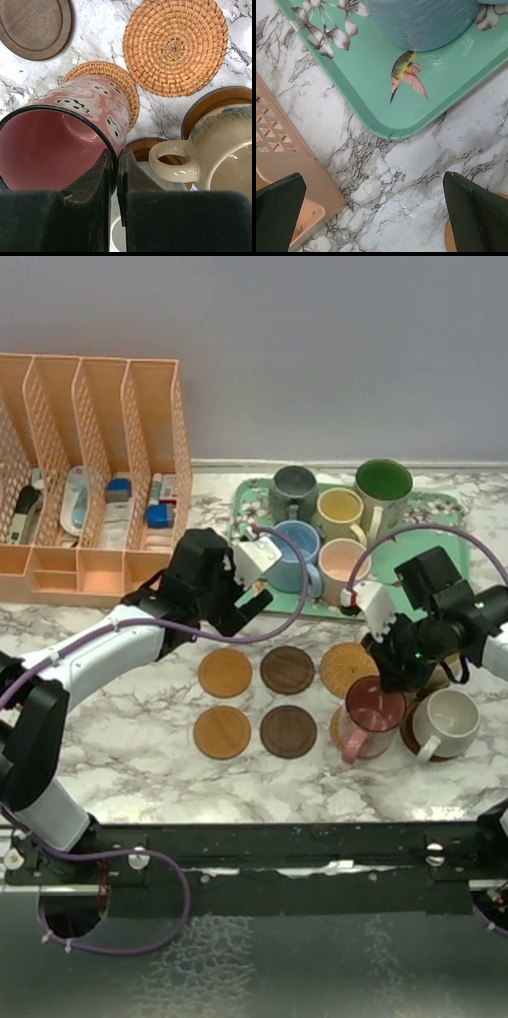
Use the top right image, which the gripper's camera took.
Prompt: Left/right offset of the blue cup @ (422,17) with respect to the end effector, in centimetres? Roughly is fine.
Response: Right 4 centimetres

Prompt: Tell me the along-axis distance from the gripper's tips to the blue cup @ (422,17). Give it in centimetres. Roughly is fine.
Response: 11 centimetres

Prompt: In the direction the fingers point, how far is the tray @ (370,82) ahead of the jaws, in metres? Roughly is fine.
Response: 0.14 metres

